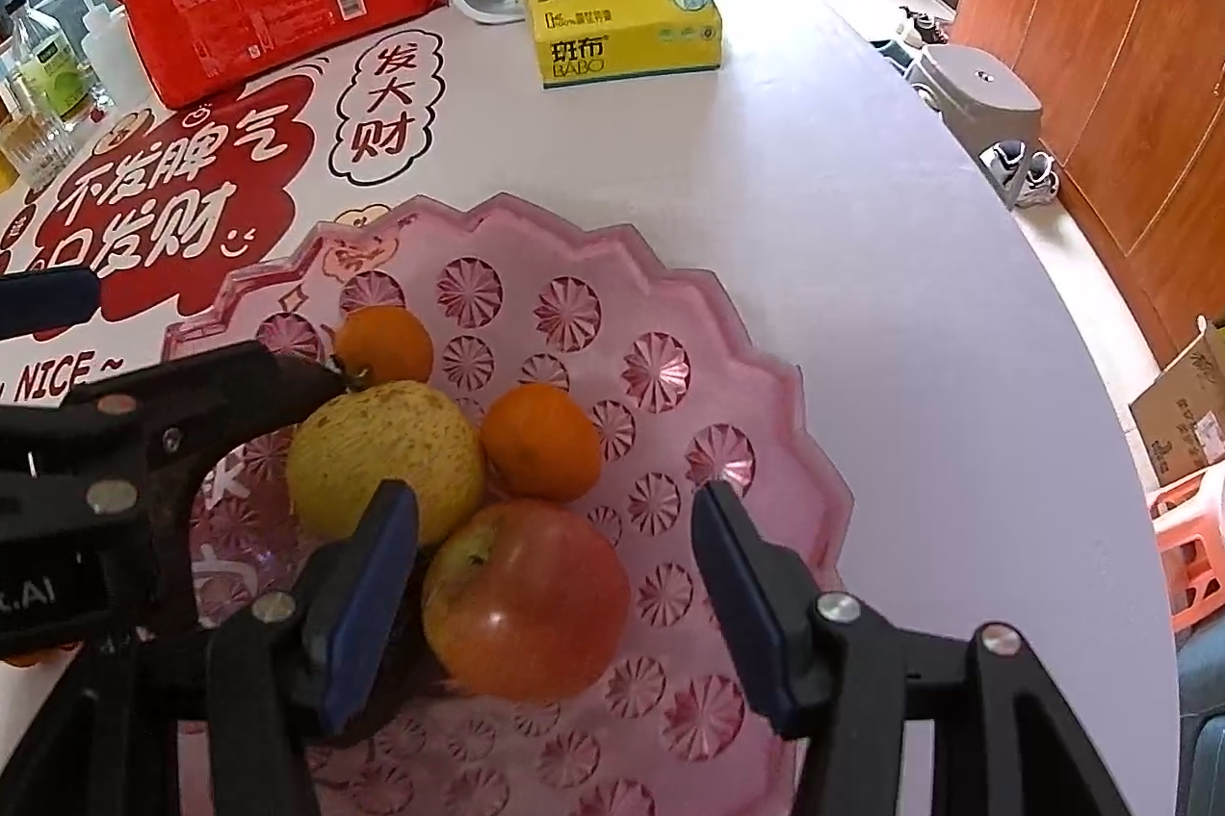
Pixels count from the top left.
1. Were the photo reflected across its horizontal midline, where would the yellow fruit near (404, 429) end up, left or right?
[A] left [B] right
A
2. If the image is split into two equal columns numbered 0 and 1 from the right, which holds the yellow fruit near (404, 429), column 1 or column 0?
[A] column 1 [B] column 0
A
